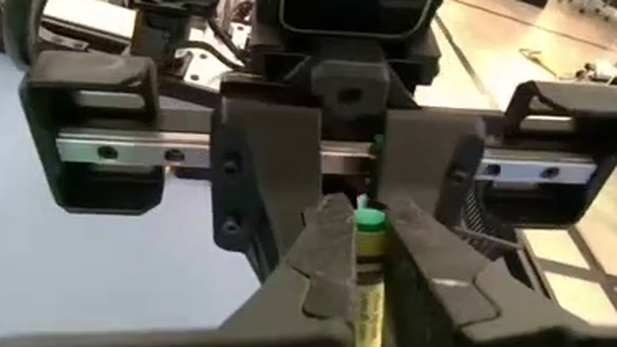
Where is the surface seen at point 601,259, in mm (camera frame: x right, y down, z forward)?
(1187, 345, 2147)

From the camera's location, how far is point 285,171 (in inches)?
5.56

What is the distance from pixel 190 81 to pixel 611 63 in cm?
418.8

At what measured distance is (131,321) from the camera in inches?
12.84

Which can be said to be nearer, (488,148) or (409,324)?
(409,324)

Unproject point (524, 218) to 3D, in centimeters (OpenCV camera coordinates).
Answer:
(7.9, 1.6, 19.5)

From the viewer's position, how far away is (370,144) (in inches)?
6.55

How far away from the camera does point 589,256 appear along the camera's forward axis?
7.041ft

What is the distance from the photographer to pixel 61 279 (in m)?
0.336

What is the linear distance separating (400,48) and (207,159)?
2.77 inches

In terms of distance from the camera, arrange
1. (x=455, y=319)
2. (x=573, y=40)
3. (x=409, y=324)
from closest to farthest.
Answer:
(x=455, y=319) → (x=409, y=324) → (x=573, y=40)

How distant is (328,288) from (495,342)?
0.070 feet

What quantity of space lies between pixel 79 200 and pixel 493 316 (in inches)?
5.95

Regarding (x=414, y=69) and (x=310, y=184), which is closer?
(x=310, y=184)

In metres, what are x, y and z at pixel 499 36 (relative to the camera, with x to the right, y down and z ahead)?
(1.513, -1.082, 4.096)

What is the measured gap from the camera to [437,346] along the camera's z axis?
0.229ft

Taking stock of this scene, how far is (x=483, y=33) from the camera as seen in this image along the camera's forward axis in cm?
403.8

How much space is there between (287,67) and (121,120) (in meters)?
0.053

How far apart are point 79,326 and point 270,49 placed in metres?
0.234

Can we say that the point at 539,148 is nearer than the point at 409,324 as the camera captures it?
No

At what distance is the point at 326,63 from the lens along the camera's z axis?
0.154m

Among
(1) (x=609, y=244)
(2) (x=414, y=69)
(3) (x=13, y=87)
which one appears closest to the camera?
(2) (x=414, y=69)

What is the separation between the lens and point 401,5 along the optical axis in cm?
15.0
